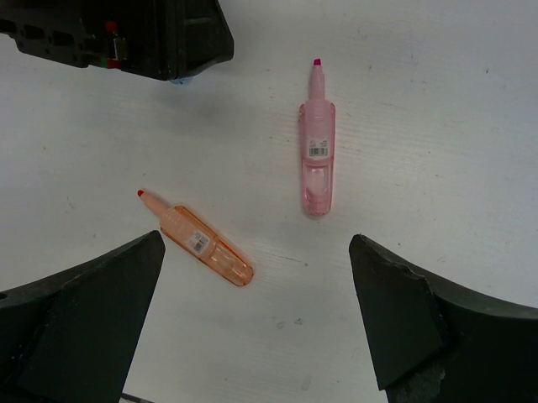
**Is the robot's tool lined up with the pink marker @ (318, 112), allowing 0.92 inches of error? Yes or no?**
No.

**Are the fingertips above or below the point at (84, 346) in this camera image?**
Above.

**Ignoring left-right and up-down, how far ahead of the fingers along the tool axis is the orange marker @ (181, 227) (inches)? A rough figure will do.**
3

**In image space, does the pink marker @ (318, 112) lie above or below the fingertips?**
Above.

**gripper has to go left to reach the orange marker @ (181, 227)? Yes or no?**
Yes.

